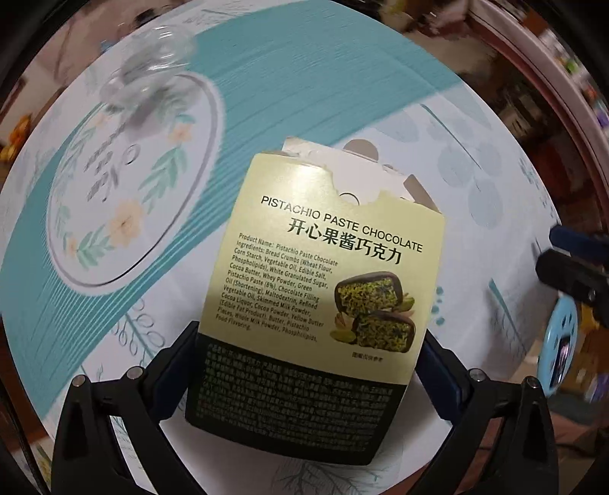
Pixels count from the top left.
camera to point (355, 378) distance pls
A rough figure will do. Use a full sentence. The distance from the camera to point (355, 378) is 3 in.
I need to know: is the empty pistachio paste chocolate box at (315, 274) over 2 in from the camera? Yes.
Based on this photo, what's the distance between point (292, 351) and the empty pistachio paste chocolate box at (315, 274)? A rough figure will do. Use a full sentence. distance from point (292, 351) to the empty pistachio paste chocolate box at (315, 274) is roughly 1 in
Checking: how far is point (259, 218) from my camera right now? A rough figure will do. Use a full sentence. The z-distance from the camera to point (259, 218) is 3 in.
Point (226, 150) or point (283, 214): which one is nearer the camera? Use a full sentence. In the depth comparison of point (226, 150) and point (283, 214), the closer one is point (283, 214).
